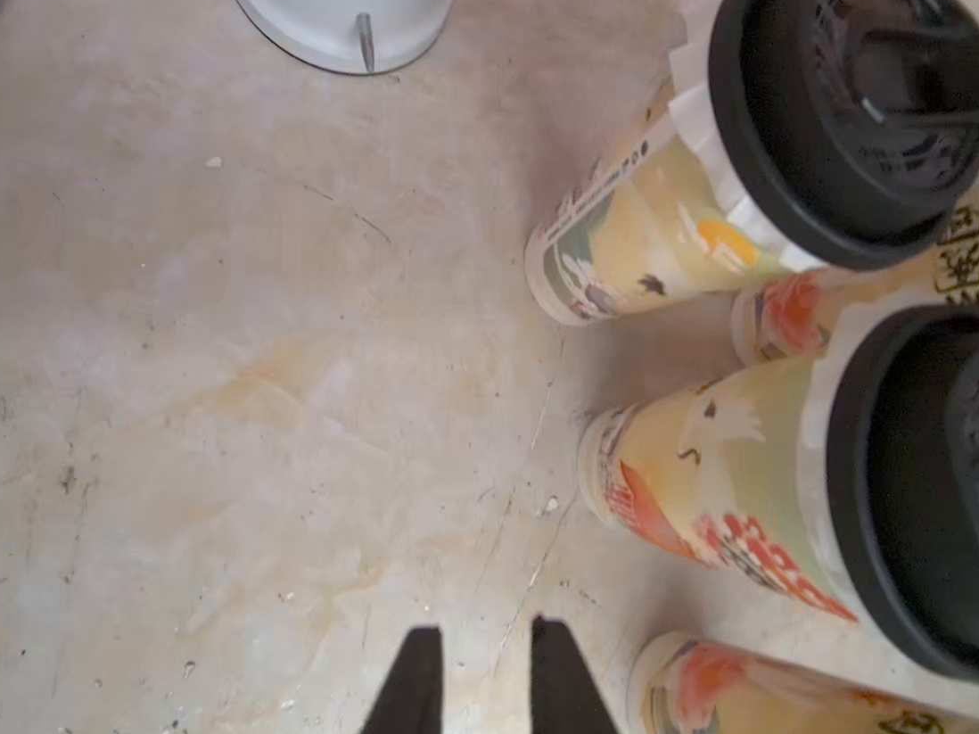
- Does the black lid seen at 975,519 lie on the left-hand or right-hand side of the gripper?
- right
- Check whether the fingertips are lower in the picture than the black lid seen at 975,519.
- yes
